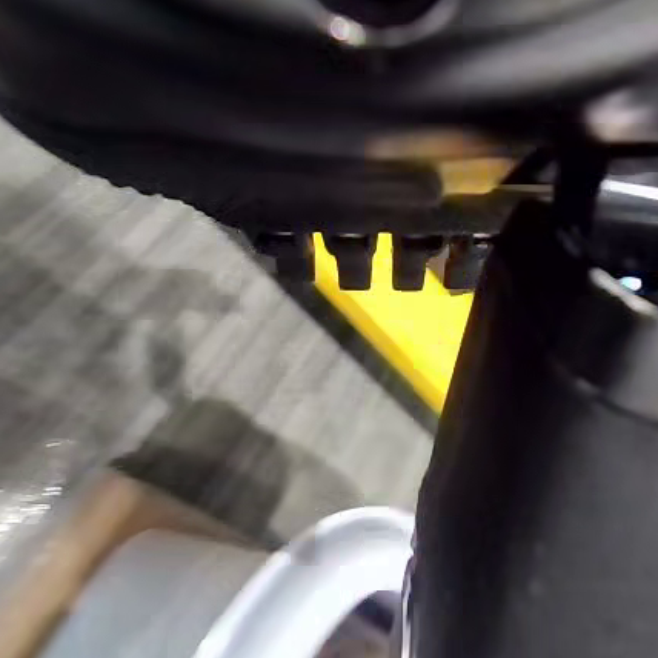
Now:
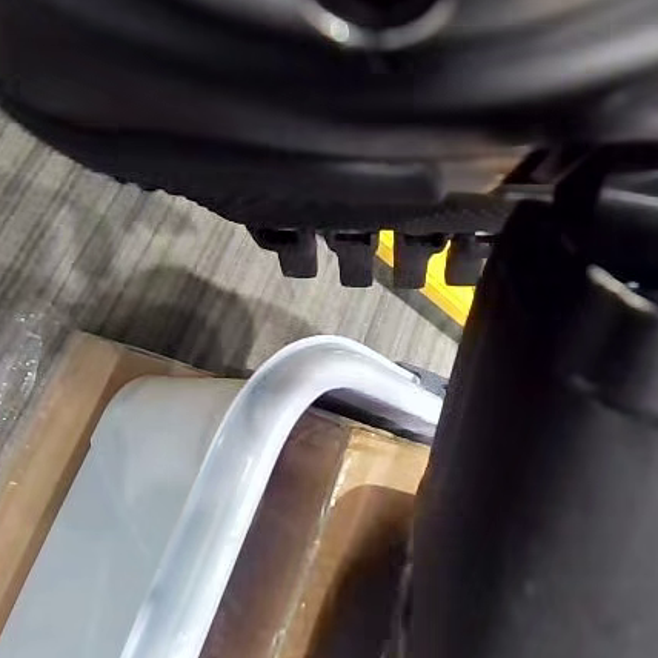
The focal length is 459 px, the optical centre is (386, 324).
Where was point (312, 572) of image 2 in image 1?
out of view
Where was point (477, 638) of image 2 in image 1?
on the gripper
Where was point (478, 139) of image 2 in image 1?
on the gripper
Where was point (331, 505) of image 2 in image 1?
out of view
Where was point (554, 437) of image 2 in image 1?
on the gripper
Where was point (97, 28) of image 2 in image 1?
on the gripper
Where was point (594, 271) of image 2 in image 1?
on the gripper
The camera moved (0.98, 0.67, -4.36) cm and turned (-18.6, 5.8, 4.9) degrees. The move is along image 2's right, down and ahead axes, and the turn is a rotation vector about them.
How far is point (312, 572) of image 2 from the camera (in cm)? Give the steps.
In image 1: out of view, so can't triangulate
Estimated depth ≈ 23.7 cm
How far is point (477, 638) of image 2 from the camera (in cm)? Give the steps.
In image 1: it moves with the camera, so can't triangulate
Estimated depth ≈ 5.5 cm
